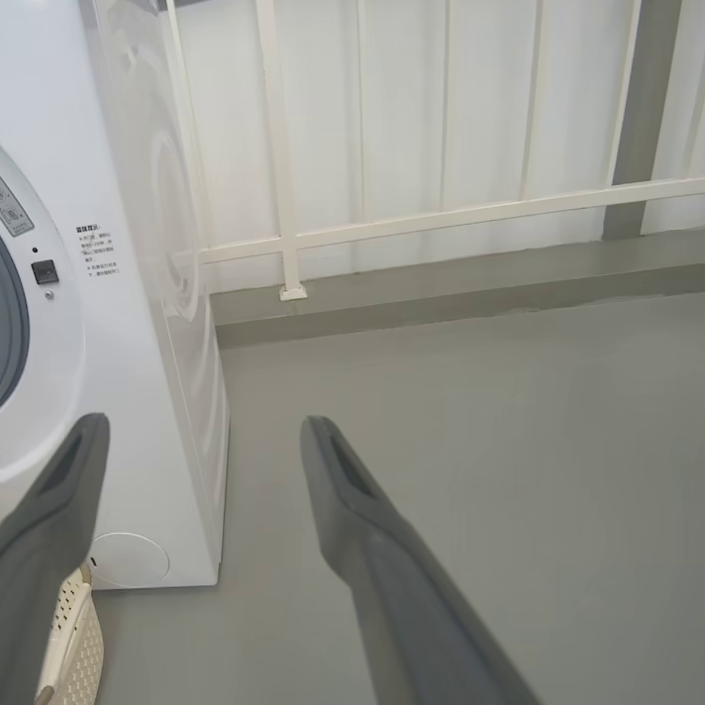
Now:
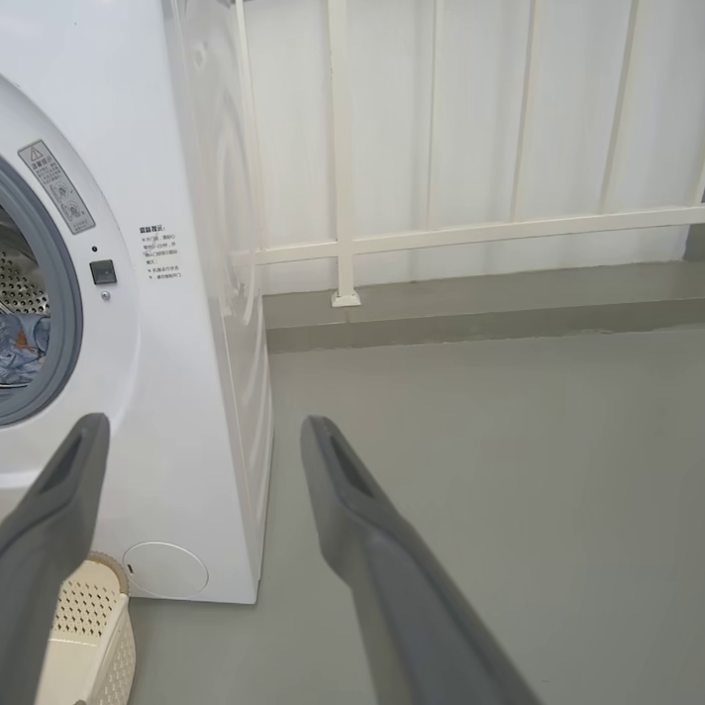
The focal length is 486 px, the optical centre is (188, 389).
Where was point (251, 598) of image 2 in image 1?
[211, 581]
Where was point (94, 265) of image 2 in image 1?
[36, 266]
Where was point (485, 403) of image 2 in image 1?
[425, 382]
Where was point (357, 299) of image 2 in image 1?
[304, 292]
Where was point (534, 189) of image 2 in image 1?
[460, 180]
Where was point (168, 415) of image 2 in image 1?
[118, 406]
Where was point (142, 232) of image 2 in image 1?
[78, 231]
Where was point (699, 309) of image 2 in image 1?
[615, 284]
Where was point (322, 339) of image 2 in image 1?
[272, 332]
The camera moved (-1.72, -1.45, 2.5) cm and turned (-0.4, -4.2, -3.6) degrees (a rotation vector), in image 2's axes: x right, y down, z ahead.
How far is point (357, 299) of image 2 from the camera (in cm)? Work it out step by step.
Same point in image 1: (304, 292)
Lens distortion: small
Corrected for the turn = (304, 292) rotated by (0.4, 4.2, 3.6) degrees = (349, 295)
Shift in x = 349 - 357 = -8 px, too small to triangulate
Depth ≈ 128.7 cm
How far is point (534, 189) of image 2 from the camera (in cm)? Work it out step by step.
Same point in image 1: (460, 180)
Lens distortion: too large to triangulate
Depth ≈ 113.4 cm
